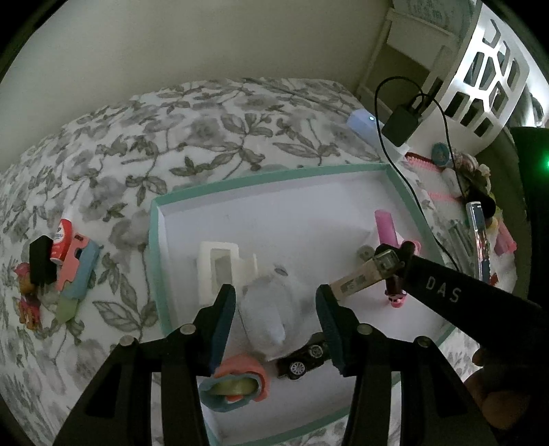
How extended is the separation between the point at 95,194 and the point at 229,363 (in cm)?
25.0

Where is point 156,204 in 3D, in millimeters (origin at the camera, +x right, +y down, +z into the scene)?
(-110, -29, 175)

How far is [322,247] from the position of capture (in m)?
0.207

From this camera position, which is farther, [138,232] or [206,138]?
[206,138]

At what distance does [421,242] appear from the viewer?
221 millimetres

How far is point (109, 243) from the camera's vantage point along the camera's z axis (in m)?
0.176

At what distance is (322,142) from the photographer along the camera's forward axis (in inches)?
11.14

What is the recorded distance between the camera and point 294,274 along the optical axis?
191 mm

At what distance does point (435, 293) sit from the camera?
6.3 cm

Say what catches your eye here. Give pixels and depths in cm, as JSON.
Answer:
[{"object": "gold stick", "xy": [364, 278], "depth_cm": 13.0}, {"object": "white plug", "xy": [216, 264], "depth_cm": 15.7}, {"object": "black toy car", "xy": [302, 360], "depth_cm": 13.4}, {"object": "white rounded case", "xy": [271, 309], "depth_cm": 12.6}]

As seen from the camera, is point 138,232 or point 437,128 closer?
point 138,232

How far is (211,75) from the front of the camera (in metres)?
0.360

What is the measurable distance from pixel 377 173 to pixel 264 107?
20.8 cm

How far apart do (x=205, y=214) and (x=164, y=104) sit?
0.859 ft

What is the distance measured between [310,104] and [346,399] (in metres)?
0.439

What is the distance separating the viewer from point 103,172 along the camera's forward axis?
0.196m

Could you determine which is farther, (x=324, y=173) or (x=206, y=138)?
(x=206, y=138)

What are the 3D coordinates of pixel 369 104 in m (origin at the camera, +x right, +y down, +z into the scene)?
(0.257, -0.351, 0.444)
